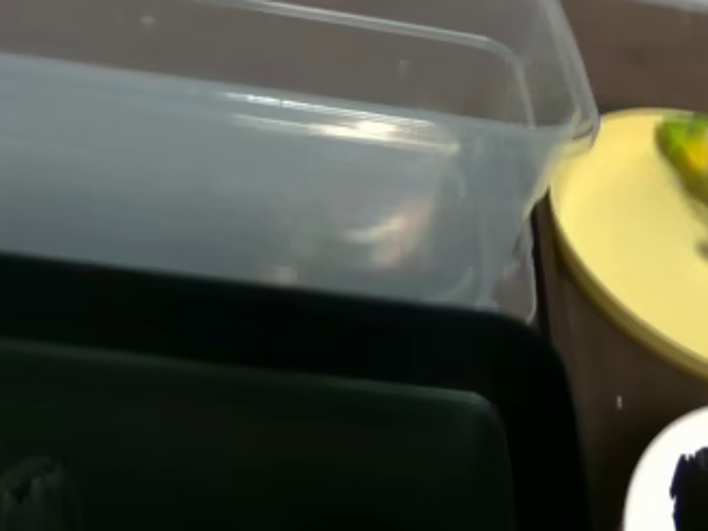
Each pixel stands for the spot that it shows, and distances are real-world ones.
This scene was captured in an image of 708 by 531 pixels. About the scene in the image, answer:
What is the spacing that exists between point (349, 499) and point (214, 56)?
22.4 centimetres

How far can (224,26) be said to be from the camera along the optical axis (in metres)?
0.33

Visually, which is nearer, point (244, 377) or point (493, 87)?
point (244, 377)

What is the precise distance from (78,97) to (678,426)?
21.4 cm

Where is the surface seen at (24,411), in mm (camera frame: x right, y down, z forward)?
(-113, 50, 244)

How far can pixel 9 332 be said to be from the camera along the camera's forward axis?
0.26 m

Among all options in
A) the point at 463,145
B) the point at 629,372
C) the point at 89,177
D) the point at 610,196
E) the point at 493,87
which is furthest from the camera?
the point at 610,196

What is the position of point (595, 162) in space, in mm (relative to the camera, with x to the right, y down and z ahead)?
(128, -55, 367)

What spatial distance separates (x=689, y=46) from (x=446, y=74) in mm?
270

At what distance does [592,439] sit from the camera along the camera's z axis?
265mm

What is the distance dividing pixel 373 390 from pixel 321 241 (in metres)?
0.06

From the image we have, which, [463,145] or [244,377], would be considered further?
[244,377]

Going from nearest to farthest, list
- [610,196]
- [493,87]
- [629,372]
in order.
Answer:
1. [629,372]
2. [493,87]
3. [610,196]

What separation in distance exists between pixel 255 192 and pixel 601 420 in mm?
159

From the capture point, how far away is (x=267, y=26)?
330 mm

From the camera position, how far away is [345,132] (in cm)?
22.2

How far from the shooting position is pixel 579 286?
0.32 meters

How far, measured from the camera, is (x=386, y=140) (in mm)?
224

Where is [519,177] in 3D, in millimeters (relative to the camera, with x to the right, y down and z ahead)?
(56, -30, 234)

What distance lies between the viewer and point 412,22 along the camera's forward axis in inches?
12.62

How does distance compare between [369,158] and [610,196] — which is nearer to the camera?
[369,158]

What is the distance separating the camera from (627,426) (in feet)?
0.89

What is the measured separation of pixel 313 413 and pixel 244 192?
3.31 inches
